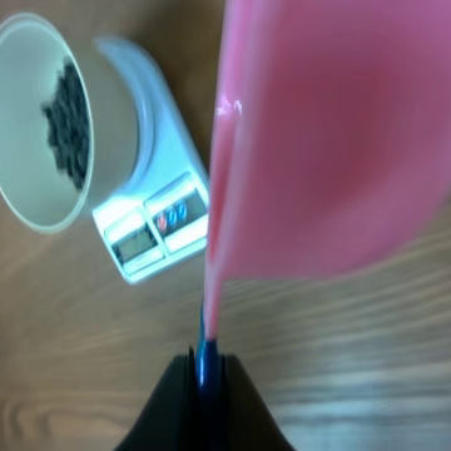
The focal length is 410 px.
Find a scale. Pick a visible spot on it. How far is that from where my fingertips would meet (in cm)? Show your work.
Where the fingertips would meet: at (206, 373), depth: about 9.5 cm
Scale: at (152, 218), depth: about 37.7 cm
Ahead = object depth - fingertip depth = 37.7 - 9.5 = 28.2 cm
Right of the fingertips: about -5.1 cm
Down from the fingertips: about -4.0 cm
Straight-line distance = sqrt(ahead^2 + right^2 + down^2) = sqrt(28.2^2 + (-5.1)^2 + (-4.0)^2) = 28.9 cm
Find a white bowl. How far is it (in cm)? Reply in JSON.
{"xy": [29, 50], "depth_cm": 34.6}
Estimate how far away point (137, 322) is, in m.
0.461
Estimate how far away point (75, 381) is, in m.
0.583
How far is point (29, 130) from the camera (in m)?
0.398
